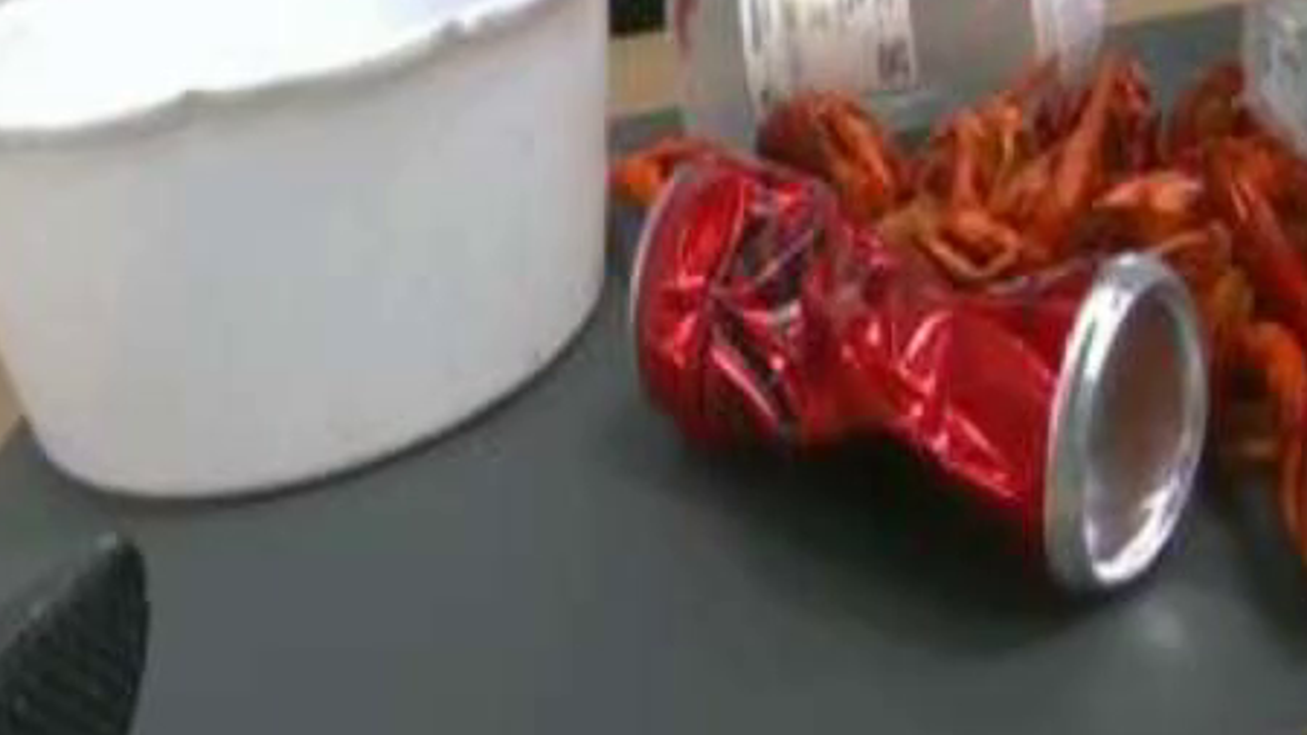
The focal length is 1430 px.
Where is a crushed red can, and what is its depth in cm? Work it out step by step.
Location: (782, 329)
Opposite edges: (630, 306), (1201, 444)
Size in pixels = sqrt((1201 - 630)**2 + (444 - 306)**2) = 587 px
Physical size ~ 13.2 cm
Depth = focal length * physical size / size in pixels = 1430 * 13.2 / 587 = 32.2 cm
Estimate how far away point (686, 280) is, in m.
0.344
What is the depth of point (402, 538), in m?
0.359
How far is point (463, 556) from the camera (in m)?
0.347
